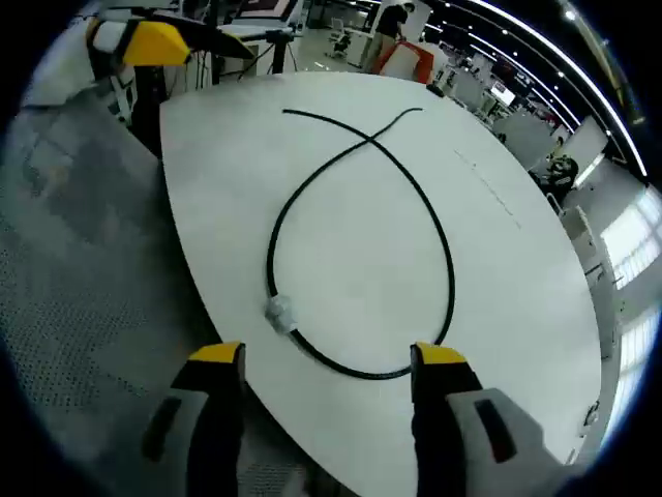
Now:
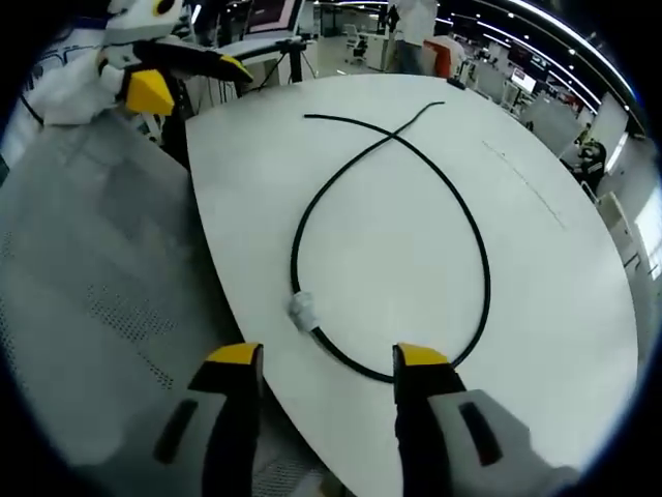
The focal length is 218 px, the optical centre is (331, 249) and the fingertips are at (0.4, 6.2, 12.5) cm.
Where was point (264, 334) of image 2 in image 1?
[242, 336]
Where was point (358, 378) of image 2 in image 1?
[339, 378]
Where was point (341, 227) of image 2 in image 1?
[317, 227]
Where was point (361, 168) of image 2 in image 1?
[338, 170]
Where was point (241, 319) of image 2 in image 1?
[217, 321]
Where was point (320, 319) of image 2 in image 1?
[297, 322]
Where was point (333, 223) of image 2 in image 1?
[309, 223]
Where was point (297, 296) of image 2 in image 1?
[275, 299]
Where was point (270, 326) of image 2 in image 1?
[248, 328]
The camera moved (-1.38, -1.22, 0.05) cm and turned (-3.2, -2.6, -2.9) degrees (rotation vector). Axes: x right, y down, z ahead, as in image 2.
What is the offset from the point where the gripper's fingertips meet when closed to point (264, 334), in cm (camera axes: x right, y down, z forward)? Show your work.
In image 1: (242, 336)
Lens distortion: too large to triangulate
Estimated depth ~ 17.2 cm
Right of the camera ~ -5.8 cm
Down from the camera ~ 7.4 cm
Offset = (right, down, depth) - fingertips = (-5.8, 7.4, 17.2) - (0.4, 6.2, 12.5) = (-6.2, 1.2, 4.7) cm
Between the fingers? no
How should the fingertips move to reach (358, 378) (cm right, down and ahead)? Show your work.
In image 1: (339, 378)
Lens distortion: too large to triangulate
Estimated depth ~ 15.5 cm
Right of the camera ~ 2.2 cm
Down from the camera ~ 10.6 cm
Offset = (right, down, depth) - fingertips = (2.2, 10.6, 15.5) - (0.4, 6.2, 12.5) = (1.8, 4.4, 3.0) cm
Between the fingers? no
